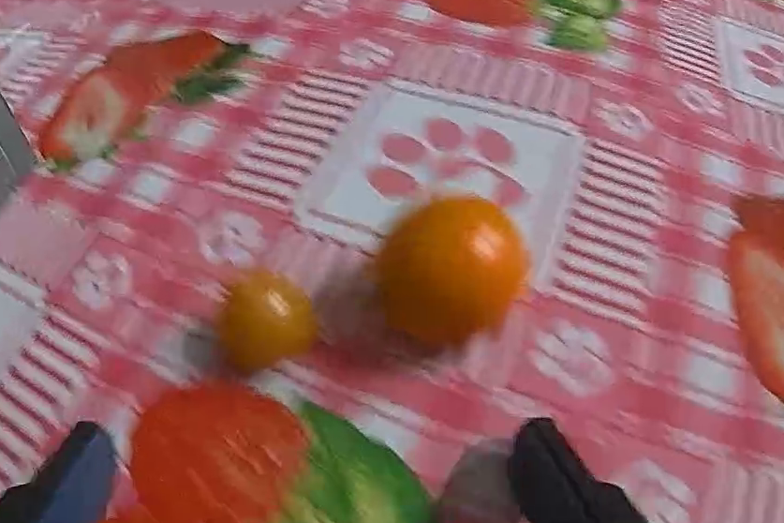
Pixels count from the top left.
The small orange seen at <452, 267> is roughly 34 mm across.
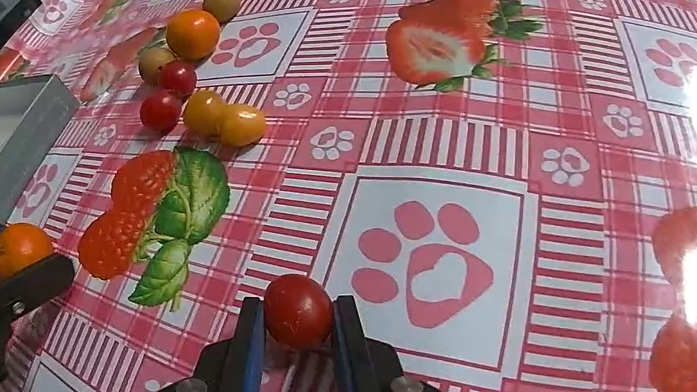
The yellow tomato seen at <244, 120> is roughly 21 mm across.
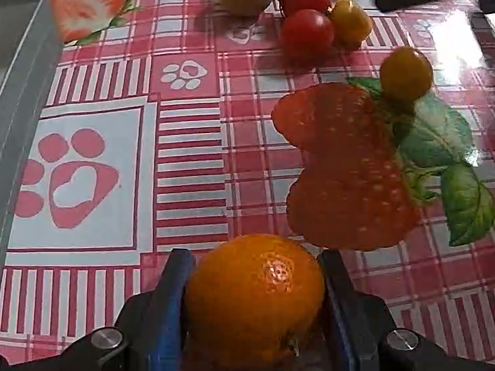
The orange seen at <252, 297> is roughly 35 mm across.
